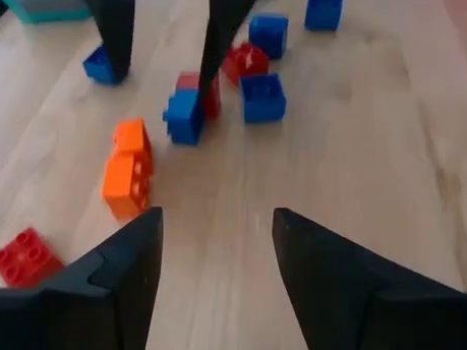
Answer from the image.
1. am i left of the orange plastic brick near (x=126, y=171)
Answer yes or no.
No
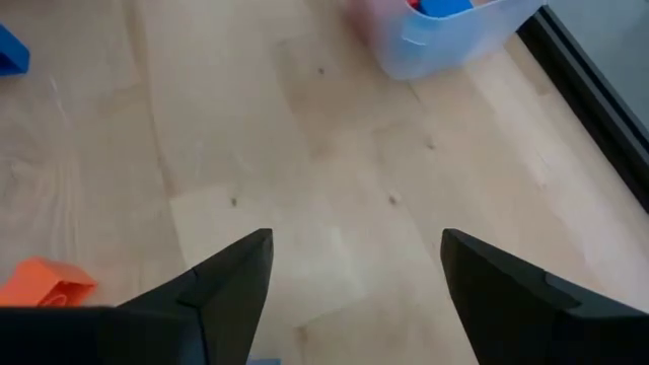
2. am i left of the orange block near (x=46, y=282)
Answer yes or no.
No
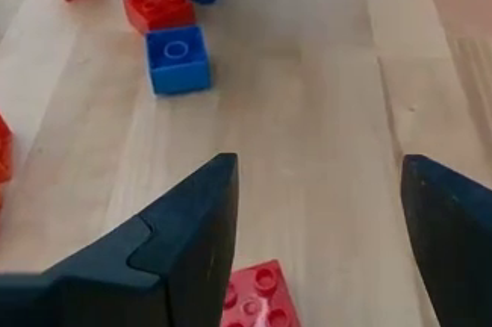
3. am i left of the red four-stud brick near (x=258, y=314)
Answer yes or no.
No
